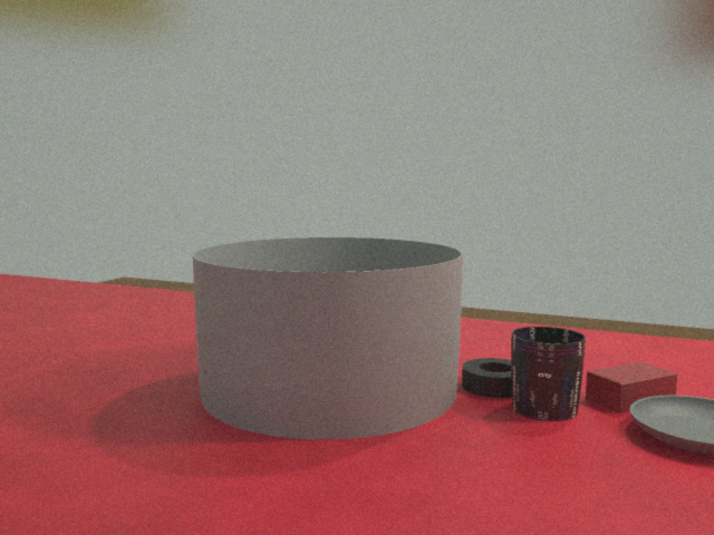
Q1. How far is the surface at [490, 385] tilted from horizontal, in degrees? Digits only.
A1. 90

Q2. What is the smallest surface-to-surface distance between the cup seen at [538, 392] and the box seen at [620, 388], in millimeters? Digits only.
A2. 22

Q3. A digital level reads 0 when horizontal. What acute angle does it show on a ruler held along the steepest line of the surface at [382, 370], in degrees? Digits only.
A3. 88

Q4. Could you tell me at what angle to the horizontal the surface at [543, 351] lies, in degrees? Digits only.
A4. 89

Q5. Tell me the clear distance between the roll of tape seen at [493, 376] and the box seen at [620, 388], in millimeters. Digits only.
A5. 50

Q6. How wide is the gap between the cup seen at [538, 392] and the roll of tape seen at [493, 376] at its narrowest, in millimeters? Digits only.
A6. 8

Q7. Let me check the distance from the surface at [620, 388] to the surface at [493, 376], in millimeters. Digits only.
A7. 106

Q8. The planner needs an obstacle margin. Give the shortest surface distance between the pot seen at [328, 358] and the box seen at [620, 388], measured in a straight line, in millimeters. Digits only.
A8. 113

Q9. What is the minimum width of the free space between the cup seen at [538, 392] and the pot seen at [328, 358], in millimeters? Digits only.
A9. 44

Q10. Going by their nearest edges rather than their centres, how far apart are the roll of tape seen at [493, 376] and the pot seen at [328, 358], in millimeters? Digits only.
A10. 7

